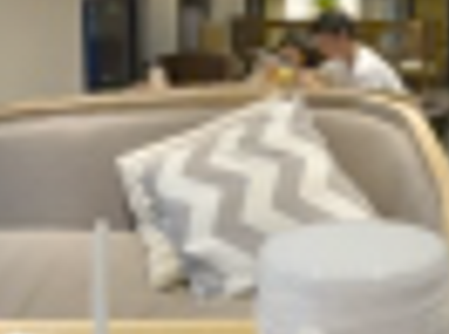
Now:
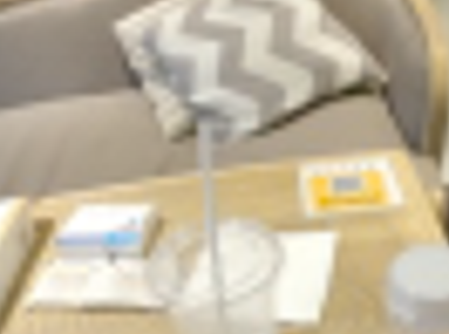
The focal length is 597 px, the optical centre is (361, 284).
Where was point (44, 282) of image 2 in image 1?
out of view
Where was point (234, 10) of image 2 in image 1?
[240, 156]
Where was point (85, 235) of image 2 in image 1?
out of view
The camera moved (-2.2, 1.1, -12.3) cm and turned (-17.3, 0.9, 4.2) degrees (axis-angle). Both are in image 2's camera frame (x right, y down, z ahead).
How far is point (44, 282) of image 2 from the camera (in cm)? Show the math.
Match in image 1: out of view, so can't triangulate
Estimated depth ≈ 51.1 cm
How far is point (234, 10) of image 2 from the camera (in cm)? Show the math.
Match in image 1: (240, 156)
Lens distortion: too large to triangulate
Estimated depth ≈ 117.5 cm
